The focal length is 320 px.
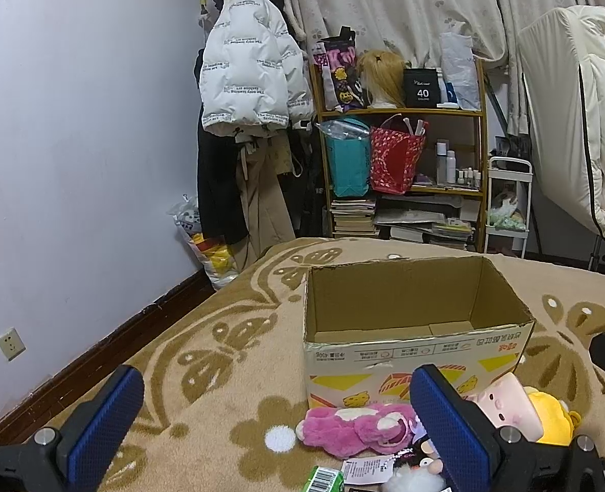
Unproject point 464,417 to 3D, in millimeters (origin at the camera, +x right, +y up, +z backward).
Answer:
(45, -45, -68)

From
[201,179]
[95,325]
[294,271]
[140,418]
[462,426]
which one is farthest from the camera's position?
[201,179]

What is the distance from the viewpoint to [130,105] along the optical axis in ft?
3.41

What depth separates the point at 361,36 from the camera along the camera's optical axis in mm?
1191

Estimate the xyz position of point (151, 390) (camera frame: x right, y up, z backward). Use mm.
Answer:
(-204, -194, -361)

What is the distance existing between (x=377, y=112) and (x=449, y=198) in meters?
0.46

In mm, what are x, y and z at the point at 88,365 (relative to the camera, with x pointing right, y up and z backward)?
(-809, -439, -933)

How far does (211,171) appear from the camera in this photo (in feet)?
3.91

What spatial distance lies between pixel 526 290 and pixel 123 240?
1.28 metres

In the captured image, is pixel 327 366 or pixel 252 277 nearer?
pixel 327 366

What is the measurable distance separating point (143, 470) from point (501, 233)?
4.379 ft

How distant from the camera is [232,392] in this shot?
1.136 ft

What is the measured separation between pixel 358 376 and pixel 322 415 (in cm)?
5.4

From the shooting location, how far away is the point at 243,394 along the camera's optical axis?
0.34 m

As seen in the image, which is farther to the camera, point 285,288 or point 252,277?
point 252,277

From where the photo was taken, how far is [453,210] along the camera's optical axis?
4.147 feet

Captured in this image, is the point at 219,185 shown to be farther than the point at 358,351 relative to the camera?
Yes

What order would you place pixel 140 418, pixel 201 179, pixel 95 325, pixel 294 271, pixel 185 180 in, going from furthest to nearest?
1. pixel 185 180
2. pixel 201 179
3. pixel 95 325
4. pixel 294 271
5. pixel 140 418

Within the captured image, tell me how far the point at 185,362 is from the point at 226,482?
0.22 metres

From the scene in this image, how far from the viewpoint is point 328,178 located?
132.5 cm

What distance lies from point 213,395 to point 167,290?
3.606 ft

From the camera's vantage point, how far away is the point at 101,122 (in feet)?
3.10

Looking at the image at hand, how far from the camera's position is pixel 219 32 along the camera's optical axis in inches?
36.64
